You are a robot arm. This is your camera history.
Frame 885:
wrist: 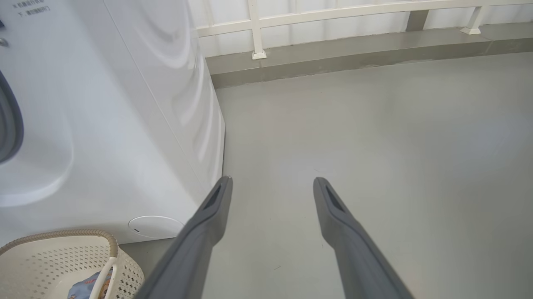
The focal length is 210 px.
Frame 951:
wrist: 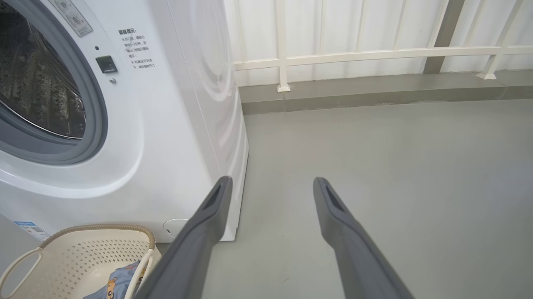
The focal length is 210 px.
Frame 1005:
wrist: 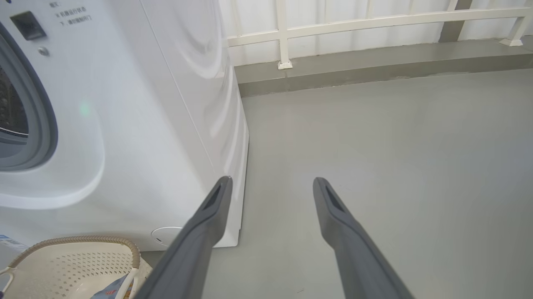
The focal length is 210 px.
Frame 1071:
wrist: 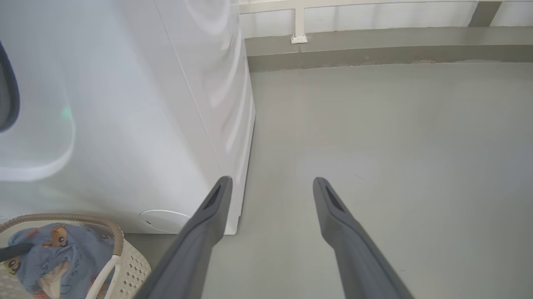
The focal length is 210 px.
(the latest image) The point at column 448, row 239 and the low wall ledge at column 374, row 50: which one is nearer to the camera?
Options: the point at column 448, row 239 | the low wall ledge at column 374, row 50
the point at column 448, row 239
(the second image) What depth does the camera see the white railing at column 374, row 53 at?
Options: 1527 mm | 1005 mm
1005 mm
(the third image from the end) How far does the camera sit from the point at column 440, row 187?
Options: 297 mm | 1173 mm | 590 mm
590 mm
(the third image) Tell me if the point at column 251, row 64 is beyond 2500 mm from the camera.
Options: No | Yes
No
